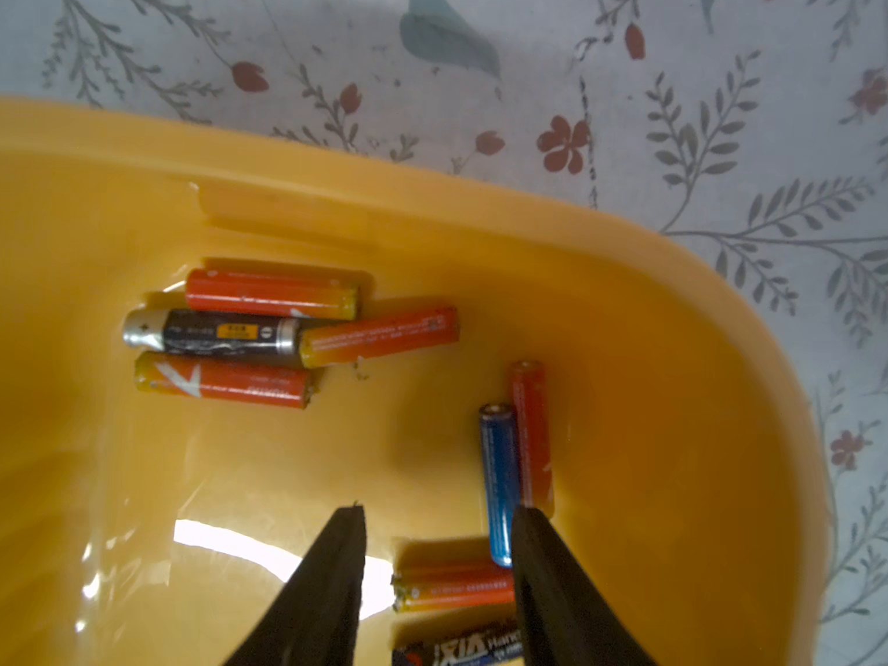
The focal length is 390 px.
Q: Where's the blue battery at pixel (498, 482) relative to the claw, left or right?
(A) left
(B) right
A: (B)
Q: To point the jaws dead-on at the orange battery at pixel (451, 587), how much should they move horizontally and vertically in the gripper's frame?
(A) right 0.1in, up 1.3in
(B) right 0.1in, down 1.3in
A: (B)
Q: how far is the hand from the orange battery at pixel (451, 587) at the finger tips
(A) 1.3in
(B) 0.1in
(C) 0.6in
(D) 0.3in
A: (A)
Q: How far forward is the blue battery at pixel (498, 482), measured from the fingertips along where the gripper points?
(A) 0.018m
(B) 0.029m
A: (A)
